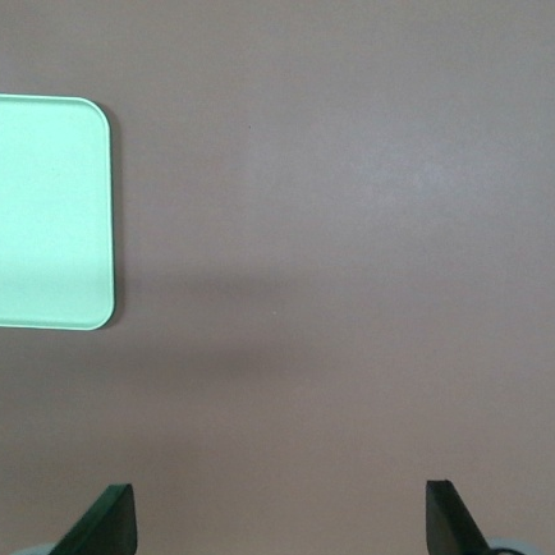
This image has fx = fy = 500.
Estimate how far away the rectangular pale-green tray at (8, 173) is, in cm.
58.0
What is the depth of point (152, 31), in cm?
53.7
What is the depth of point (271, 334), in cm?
60.0
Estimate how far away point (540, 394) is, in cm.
60.9
